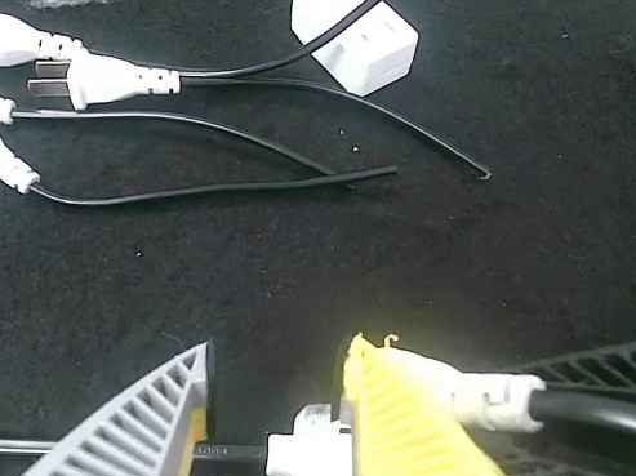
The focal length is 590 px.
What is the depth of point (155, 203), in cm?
20.6
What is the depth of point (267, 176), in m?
0.216
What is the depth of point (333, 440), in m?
0.162
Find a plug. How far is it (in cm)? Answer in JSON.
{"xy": [89, 80], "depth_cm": 21.2}
